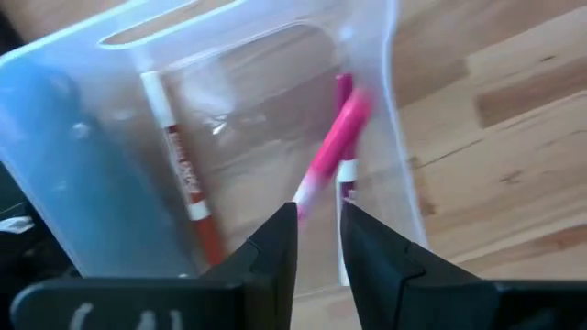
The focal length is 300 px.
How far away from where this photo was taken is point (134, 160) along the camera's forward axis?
0.181 m

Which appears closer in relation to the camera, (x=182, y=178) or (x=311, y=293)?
(x=182, y=178)

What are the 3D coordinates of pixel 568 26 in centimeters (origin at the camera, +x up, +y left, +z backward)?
(7.4, -14.2, -15.4)

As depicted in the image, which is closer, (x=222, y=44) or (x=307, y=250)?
(x=222, y=44)

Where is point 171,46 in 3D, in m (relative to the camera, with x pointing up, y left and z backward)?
(0.067, 0.068, -0.162)

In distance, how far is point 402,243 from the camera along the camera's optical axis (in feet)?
0.244

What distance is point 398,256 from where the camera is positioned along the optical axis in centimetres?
6.7

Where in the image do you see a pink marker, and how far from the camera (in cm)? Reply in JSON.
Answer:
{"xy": [332, 150], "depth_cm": 15.4}

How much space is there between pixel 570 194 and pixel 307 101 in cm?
17.7

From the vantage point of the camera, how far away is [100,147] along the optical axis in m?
0.175

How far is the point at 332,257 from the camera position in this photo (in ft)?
0.673

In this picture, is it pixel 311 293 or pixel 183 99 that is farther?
pixel 311 293

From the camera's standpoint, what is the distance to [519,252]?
0.202m

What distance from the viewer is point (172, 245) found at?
201 millimetres

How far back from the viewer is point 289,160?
18.3cm

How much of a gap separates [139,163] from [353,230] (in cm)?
14.9

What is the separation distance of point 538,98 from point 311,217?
0.490ft

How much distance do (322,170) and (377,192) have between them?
0.172 ft
